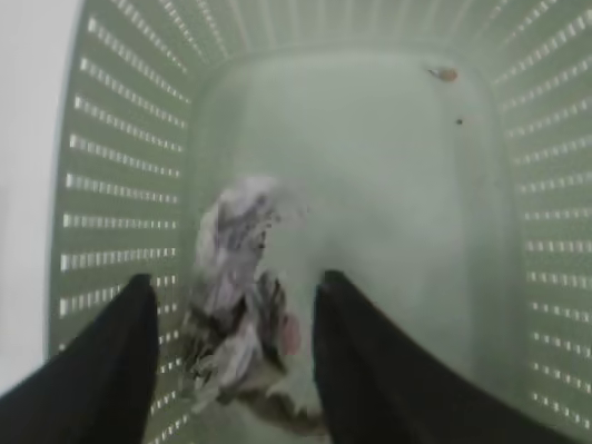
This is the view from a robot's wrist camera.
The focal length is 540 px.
How far to go forward till I'm level with the green basket at pixel (x=119, y=149)? Tell me briefly.
The green basket at pixel (x=119, y=149): 6.8 centimeters.

how far left right up down to get on the green basket at pixel (x=119, y=149)
Tell me briefly.
Roughly 3.6 centimeters to the left and 0.6 centimeters up.

